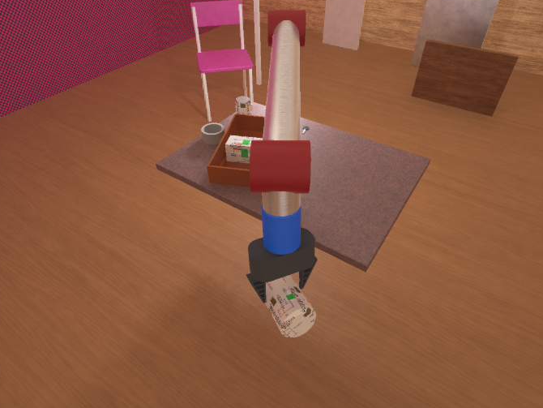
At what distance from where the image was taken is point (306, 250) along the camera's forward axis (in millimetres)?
606

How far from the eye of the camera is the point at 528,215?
2.219 metres

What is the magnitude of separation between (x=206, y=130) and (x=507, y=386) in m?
1.647

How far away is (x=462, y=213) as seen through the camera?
2.234 metres

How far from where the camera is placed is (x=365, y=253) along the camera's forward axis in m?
1.053

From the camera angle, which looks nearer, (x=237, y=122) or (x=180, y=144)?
(x=237, y=122)

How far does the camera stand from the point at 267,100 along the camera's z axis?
614 millimetres

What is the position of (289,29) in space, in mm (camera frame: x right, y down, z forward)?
(39, -375, 755)

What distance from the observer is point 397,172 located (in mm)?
1334

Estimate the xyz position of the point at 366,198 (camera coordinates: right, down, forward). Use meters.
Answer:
(0.329, -0.020, 1.230)

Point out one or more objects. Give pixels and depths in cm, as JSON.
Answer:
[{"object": "jar", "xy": [289, 307], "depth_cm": 62.8}]

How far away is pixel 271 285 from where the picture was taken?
0.676 metres

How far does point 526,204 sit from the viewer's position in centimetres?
228.9

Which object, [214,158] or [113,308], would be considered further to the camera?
[113,308]

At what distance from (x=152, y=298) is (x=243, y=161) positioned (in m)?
0.917

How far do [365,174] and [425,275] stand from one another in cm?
88.4

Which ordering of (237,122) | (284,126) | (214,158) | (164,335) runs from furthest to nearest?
1. (164,335)
2. (237,122)
3. (214,158)
4. (284,126)

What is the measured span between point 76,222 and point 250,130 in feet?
4.450
